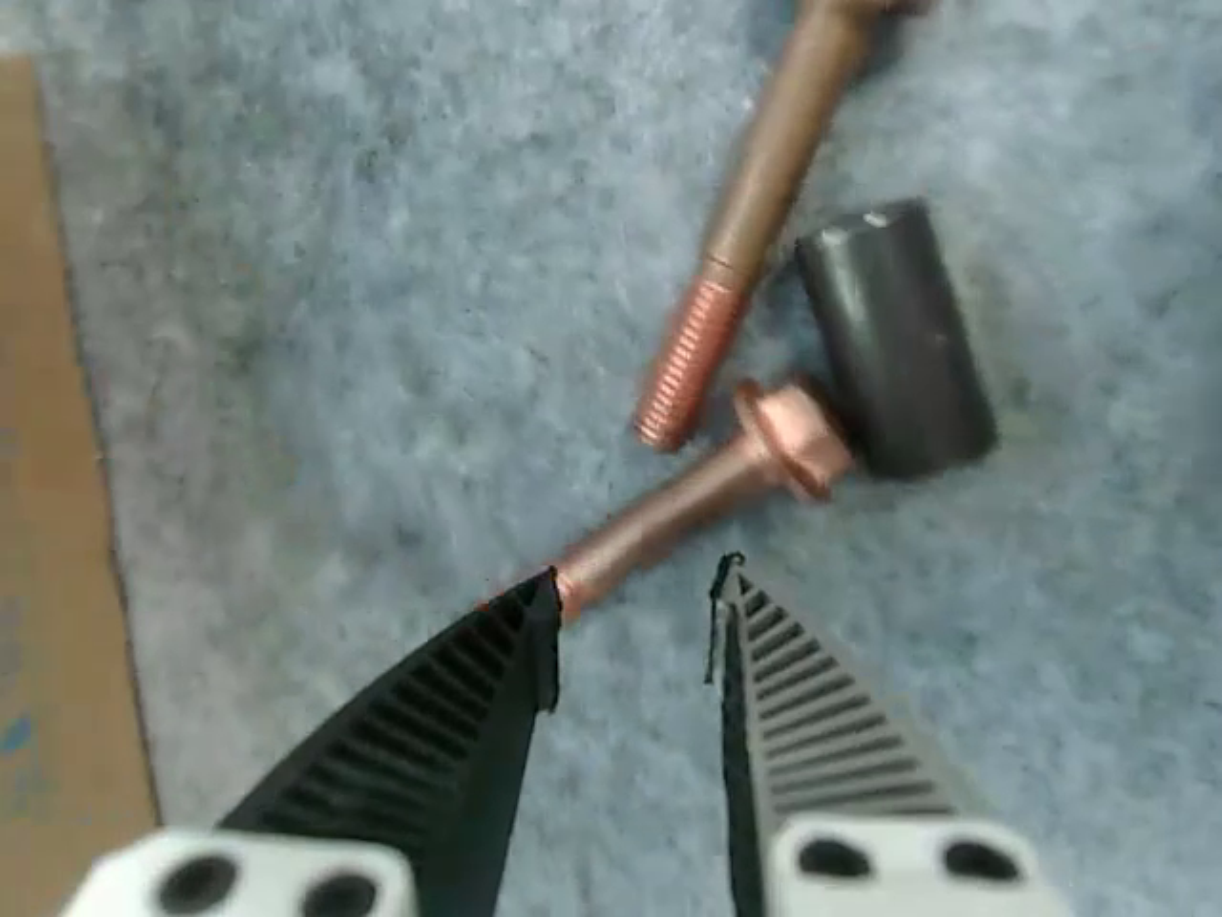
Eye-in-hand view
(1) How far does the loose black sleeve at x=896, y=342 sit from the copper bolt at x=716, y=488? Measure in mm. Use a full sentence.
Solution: distance from the copper bolt at x=716, y=488 to the loose black sleeve at x=896, y=342 is roughly 33 mm
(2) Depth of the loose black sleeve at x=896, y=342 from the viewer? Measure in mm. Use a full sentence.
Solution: From the viewpoint of this photo, the loose black sleeve at x=896, y=342 is 111 mm away.
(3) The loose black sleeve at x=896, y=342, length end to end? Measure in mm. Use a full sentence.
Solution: At full length, the loose black sleeve at x=896, y=342 measures close to 35 mm.
